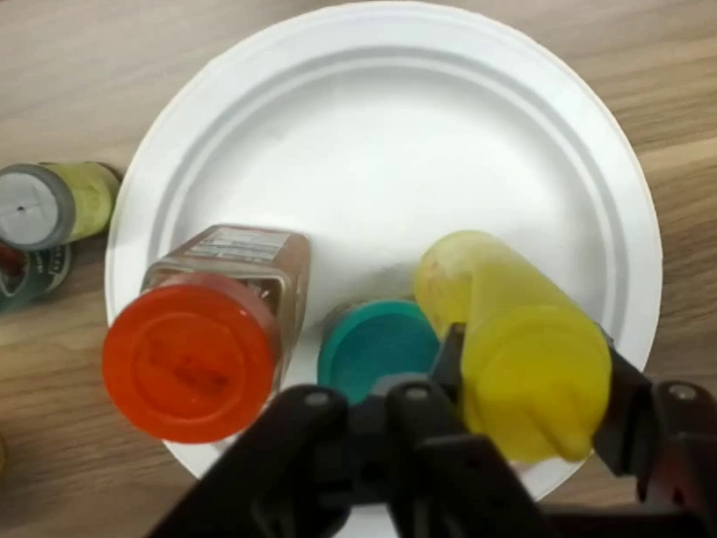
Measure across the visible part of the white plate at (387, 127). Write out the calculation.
Actual size ≈ 20.0 cm
Opposite edges: (116, 205), (642, 177)
Size in the image = √((642 - 116)² + (205 - 177)²) = 527 px
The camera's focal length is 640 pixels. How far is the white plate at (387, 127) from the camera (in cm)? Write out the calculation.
Depth = focal length × actual size / size in the image = 640 × 20.0 / 527 = 24.3 cm
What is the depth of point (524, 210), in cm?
26.5
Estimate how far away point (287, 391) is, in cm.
12.4
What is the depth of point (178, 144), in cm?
23.7
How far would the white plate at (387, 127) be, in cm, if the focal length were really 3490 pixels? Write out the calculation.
Depth = focal length × actual size / size in the image = 3490 × 20.0 / 527 = 132.4 cm
